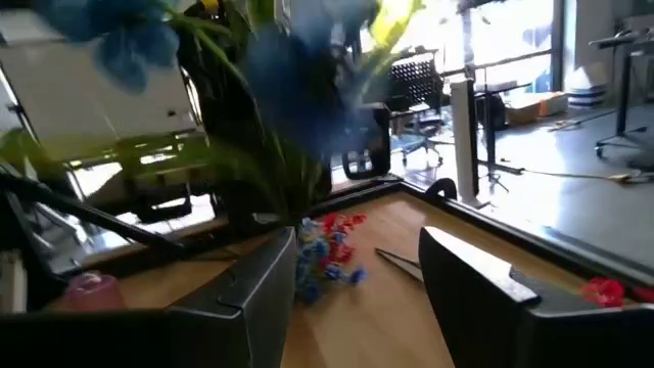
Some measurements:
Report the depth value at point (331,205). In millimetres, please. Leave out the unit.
738

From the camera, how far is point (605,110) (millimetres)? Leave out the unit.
4325

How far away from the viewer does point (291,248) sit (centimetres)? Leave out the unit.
9.1

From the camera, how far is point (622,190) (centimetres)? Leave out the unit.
233.0

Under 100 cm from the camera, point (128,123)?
no

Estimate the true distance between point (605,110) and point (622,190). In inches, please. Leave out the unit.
106.5

